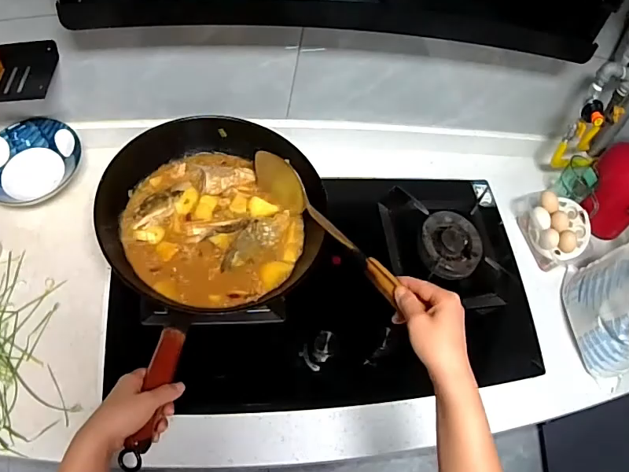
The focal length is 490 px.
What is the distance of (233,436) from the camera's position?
0.657 metres

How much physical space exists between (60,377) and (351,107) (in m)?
0.710

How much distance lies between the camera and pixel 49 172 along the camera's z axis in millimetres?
785

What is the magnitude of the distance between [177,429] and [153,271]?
23.5 cm

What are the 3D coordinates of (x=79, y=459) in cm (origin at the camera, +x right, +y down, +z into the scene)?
(-21.1, 21.9, 38.7)

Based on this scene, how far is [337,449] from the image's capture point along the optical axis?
69.0 centimetres

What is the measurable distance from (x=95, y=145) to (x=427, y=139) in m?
0.689

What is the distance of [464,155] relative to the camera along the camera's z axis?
1.042 metres

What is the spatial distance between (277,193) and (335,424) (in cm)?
37.0

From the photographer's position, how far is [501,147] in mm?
1093

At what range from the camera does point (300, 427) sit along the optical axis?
687mm

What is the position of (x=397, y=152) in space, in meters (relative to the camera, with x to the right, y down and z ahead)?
(0.175, -0.167, 0.984)

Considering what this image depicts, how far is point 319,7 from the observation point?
0.710 meters

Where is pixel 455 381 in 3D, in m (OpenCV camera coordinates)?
(0.142, 0.139, 0.445)

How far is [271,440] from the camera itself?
668mm

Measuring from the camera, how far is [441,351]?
0.463 metres
